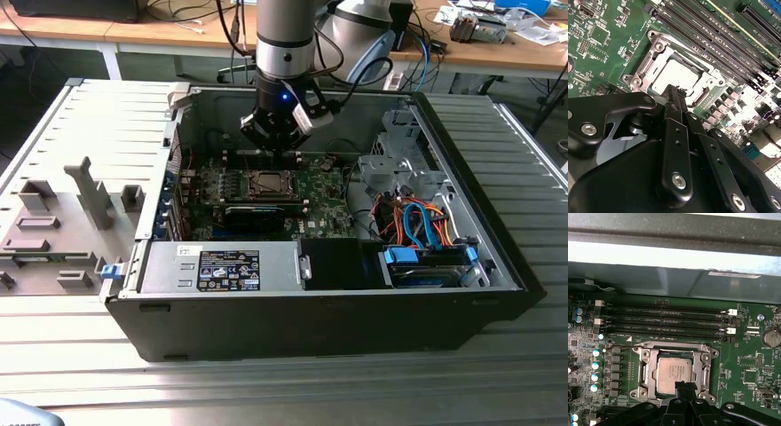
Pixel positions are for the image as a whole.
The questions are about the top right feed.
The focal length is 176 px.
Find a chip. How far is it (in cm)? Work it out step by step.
Pixel: (676, 75)
Endpoints: (660, 72), (691, 92)
Span in pixels = sqrt((691 - 660)^2 + (92 - 72)^2) = 37 px
True span ≈ 4.2 cm
Depth = focal length * true span / span in pixels = 176 * 4.2 / 37 = 20.0 cm
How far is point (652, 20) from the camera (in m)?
0.172
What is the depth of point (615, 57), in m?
0.191
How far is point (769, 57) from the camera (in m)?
0.172
